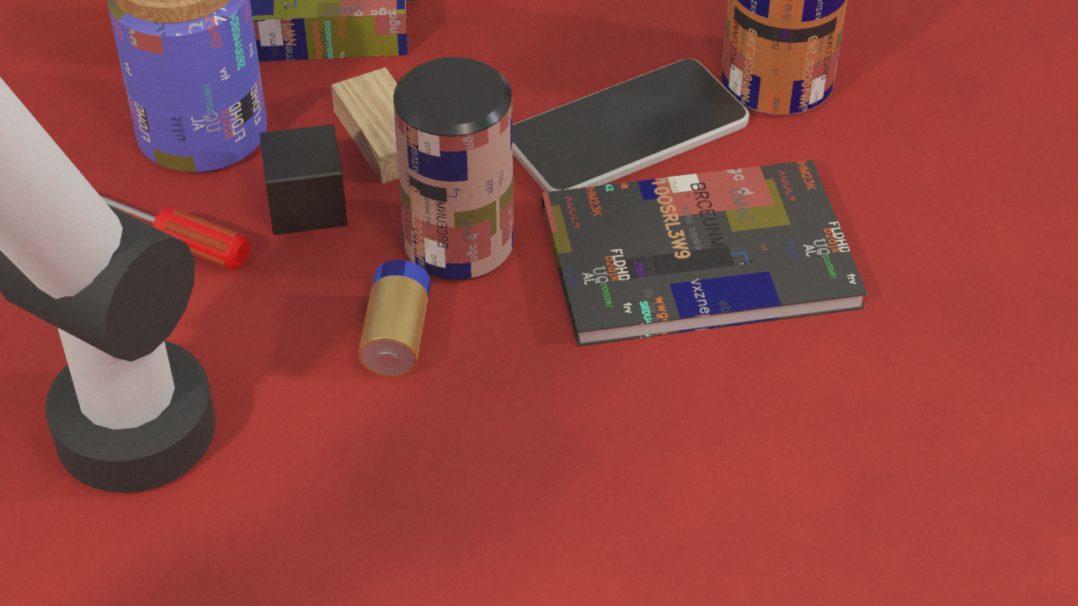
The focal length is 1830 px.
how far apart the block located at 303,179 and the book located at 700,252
Just about 238 mm.
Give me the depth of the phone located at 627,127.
1164 mm.
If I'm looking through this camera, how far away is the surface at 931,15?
Somewhere near 1255 mm.
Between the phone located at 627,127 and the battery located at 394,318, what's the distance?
About 233 mm apart.
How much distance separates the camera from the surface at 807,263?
That's 1075 mm.
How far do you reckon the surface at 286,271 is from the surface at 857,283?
Roughly 336 mm in a straight line.
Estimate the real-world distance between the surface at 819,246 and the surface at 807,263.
They're about 17 mm apart.
